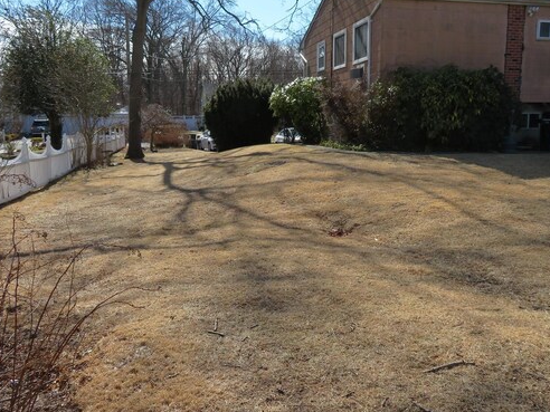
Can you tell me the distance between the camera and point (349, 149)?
545 inches

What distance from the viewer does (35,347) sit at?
3.50m

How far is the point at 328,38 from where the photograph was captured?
1930cm

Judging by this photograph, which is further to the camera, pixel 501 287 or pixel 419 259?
pixel 419 259

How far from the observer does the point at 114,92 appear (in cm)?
2160

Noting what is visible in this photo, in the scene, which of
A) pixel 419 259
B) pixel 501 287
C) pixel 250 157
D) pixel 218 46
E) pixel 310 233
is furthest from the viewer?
pixel 218 46

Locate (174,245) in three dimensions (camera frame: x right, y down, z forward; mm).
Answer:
(-1179, 461, 6324)

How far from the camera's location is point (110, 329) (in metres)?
3.88

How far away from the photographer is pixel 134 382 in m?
3.11

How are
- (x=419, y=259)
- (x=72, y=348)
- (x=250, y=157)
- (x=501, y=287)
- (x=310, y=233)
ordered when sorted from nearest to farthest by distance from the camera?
(x=72, y=348) < (x=501, y=287) < (x=419, y=259) < (x=310, y=233) < (x=250, y=157)

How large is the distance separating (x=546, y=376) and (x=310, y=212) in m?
4.84

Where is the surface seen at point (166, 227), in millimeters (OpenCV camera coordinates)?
(-1516, 295, 7461)

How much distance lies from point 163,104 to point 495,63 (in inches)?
2130

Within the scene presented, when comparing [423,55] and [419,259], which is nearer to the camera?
[419,259]

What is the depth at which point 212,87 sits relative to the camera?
59365mm

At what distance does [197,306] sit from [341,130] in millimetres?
11199

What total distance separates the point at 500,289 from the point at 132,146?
1975 centimetres

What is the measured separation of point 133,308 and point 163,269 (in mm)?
1005

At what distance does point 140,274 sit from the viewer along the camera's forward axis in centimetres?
516

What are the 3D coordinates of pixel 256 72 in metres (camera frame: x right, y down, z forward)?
(-2.22, -16.26, 64.47)

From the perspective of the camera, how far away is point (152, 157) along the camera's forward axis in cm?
2254

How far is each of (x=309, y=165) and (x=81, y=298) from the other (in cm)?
680

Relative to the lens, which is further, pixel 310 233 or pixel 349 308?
pixel 310 233
